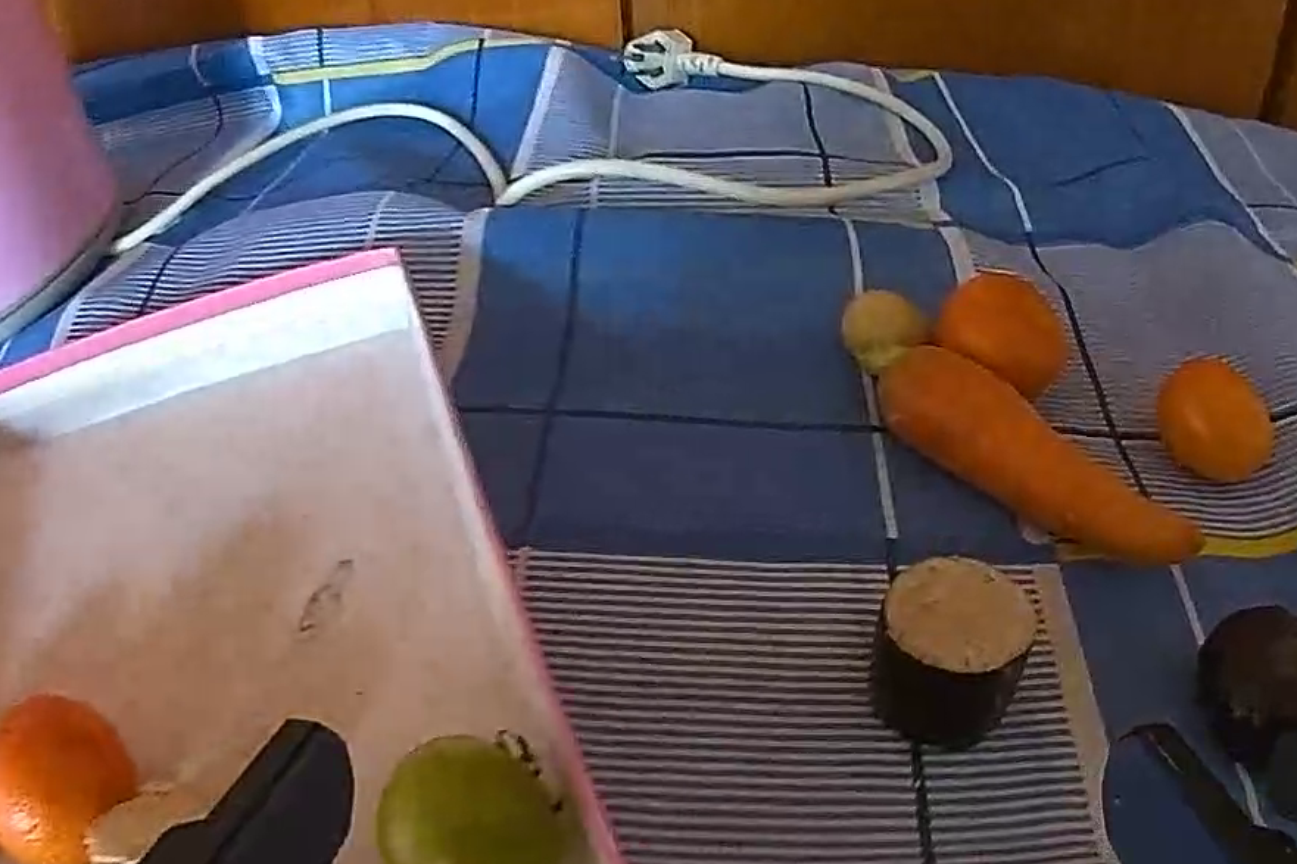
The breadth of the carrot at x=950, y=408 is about 0.9 inches.
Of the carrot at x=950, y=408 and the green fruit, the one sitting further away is the carrot.
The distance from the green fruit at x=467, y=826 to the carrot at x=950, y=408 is 6.4 inches.
